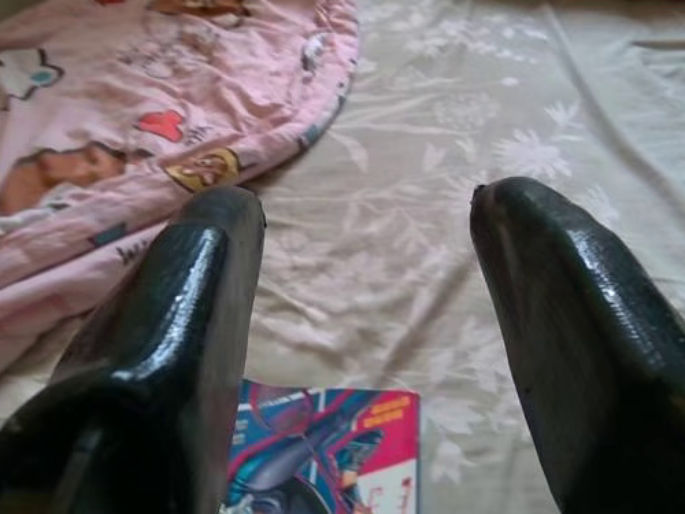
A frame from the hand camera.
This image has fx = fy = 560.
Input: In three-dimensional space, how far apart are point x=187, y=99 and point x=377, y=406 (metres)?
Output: The actual distance between point x=187, y=99 and point x=377, y=406 is close to 0.482 meters.
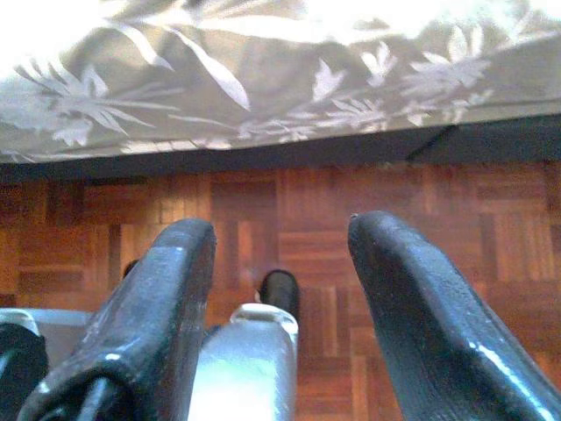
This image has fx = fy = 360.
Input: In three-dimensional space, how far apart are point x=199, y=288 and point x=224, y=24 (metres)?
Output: The actual distance between point x=199, y=288 and point x=224, y=24 is close to 0.263 meters.
